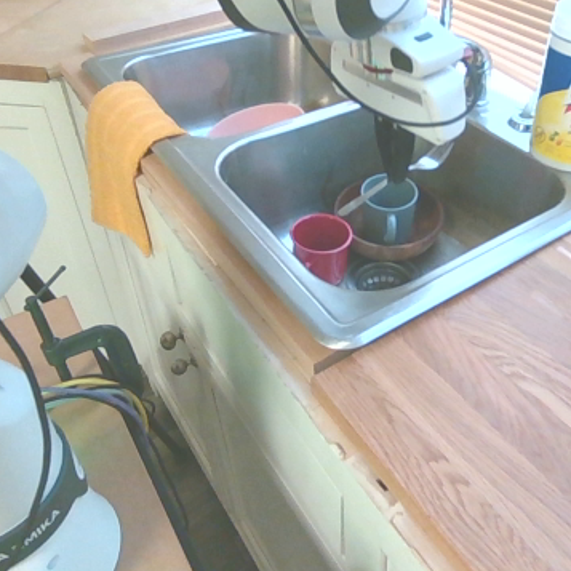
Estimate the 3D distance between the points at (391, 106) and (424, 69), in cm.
9.9
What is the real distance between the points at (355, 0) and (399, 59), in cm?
11.4
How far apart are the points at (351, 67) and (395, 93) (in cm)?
8.6
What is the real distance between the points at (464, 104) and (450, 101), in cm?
2.2
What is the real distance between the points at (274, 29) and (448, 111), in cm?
19.4
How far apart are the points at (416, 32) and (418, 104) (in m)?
0.074
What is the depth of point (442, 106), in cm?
64.5
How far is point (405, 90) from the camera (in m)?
0.685
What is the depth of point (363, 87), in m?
0.746
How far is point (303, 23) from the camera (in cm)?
57.3
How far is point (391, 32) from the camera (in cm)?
64.3
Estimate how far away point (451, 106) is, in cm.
65.3
